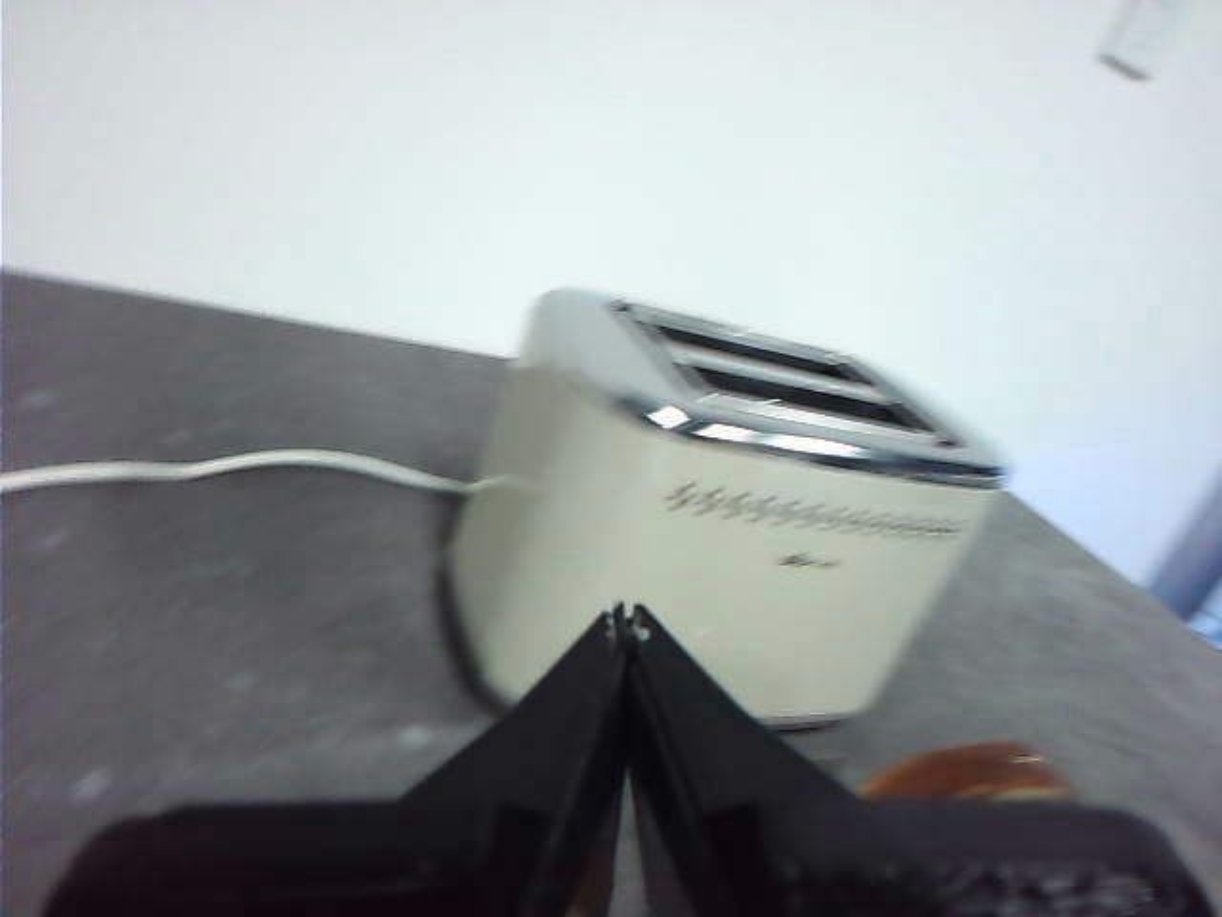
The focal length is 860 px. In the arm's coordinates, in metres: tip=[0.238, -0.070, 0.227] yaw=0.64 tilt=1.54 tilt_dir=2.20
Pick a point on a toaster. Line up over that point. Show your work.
Toaster: pixel (732, 478)
Spot straight below the gripper: below the image
Gap right in the image ≈ 0.064 m
Gap up in the image ≈ 0.214 m
Image right, in the arm's axes = (cos(yaw), sin(yaw)) = (cos(0.64), sin(0.64)) = (0.802, 0.597)
Image up, in the arm's axes = (-sin(yaw), cos(yaw)) = (-0.597, 0.802)
Move = gap right × image right + gap up × image up = 0.064 × (0.802, 0.597) + 0.214 × (-0.597, 0.802) = (-0.076, 0.210) m
New position = tip + move = (0.238, -0.070) + (-0.076, 0.210) = (0.162, 0.140) m
Distance to move = √((-0.076)² + 0.210²) = 0.223 m
Lined up before moving (within 0.02 m)? 0.223 ≥ 0.02, so no
